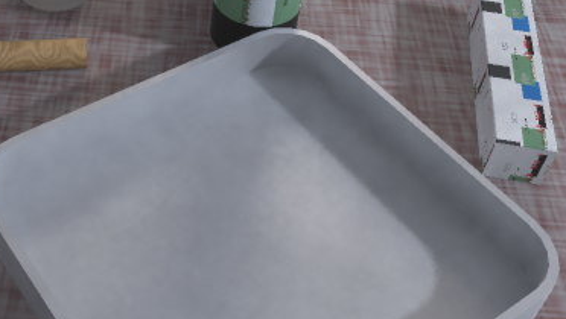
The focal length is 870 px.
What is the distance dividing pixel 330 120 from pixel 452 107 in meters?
0.108

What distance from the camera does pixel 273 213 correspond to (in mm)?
640

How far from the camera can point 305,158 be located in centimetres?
68.0

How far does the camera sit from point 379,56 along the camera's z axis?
775 millimetres

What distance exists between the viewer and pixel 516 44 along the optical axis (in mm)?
746

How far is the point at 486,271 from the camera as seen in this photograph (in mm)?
633

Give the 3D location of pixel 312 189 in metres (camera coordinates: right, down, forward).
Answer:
(0.022, 0.022, 0.661)

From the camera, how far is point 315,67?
0.734 meters

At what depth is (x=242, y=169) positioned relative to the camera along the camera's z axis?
26.14 inches

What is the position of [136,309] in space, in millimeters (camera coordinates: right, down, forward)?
(-97, 98, 573)

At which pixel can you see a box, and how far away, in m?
(508, 87), 0.710 m

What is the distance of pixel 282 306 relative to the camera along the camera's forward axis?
591 millimetres
